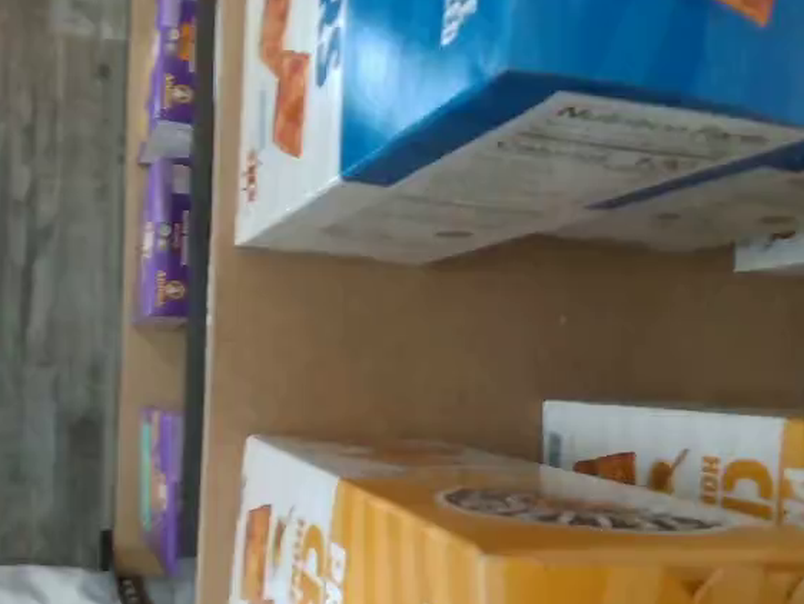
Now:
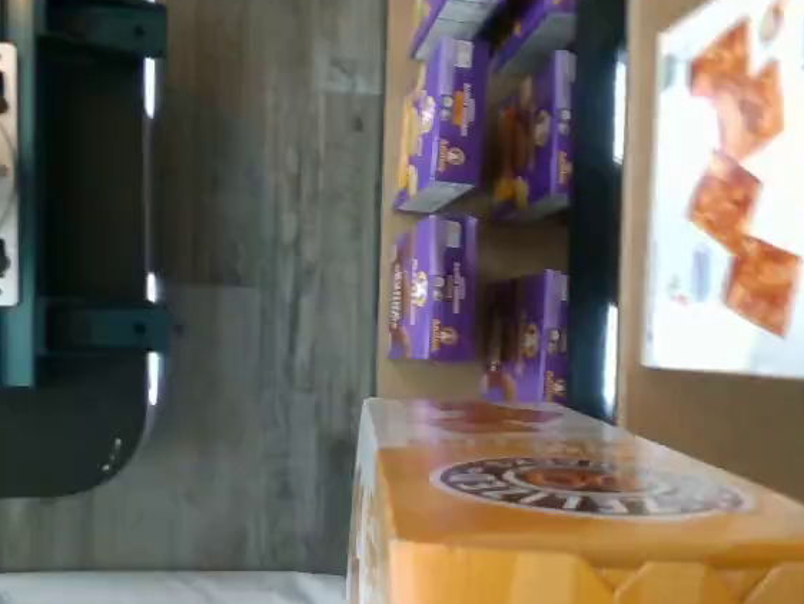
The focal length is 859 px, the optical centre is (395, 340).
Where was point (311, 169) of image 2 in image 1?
[47, 119]
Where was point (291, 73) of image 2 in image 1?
[24, 13]
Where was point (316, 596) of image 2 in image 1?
[49, 589]
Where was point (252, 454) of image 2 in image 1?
out of view
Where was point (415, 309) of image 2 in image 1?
[145, 263]
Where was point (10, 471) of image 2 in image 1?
out of view
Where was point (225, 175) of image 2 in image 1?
out of view
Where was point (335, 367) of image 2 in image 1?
[77, 337]
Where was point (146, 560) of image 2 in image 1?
out of view
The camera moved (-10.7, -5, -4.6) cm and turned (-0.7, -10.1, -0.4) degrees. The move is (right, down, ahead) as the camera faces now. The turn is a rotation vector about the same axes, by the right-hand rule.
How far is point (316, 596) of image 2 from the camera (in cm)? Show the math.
In image 1: (49, 589)
Lens distortion: small
With the camera's turn undone = (49, 589) rotated by (0.7, 10.1, 0.4) degrees = (214, 563)
Disparity in x = 214 - 316 = -102 px
Pixels from centre = 214 - 395 = -181 px
Depth = (focal length * move right - pixels from centre * move ahead) / disparity = (859 * (-10.7) - (-181) * (-4.6)) / (-102) = (-9191.3 - 832.6) / (-102) = -10023.9 / (-102) = 98.3 cm
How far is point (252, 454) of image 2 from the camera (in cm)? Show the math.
In image 1: out of view, so can't triangulate
Estimated depth ~ 104.6 cm
